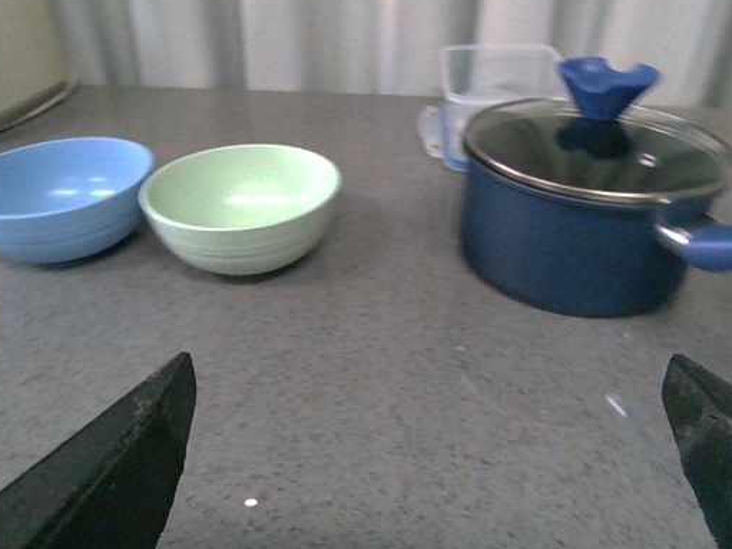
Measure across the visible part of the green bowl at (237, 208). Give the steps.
True span ≈ 12.0 cm
Edge pixels: (142, 209), (331, 209)
Span in the image = 331 - 142 = 189 px
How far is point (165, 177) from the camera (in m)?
0.411
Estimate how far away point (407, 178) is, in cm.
53.7
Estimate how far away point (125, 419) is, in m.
0.080
